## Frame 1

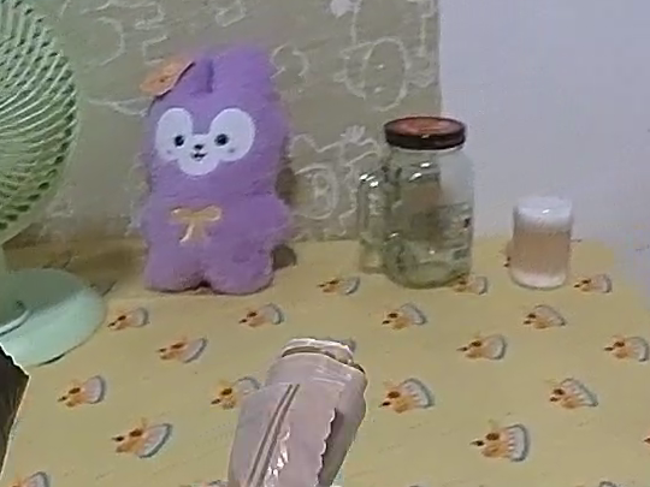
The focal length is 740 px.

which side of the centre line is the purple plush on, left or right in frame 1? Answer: left
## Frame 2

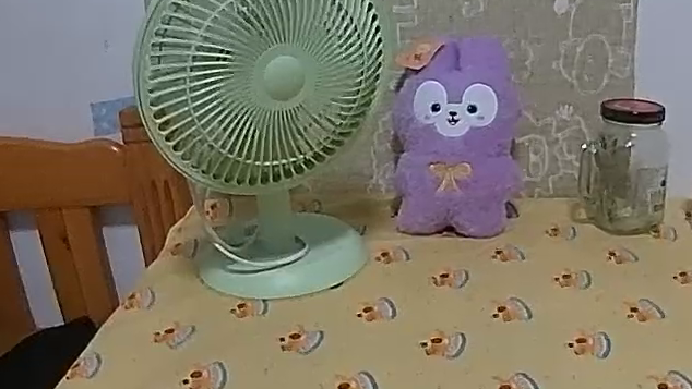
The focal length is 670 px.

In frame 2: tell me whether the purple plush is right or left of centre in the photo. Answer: right
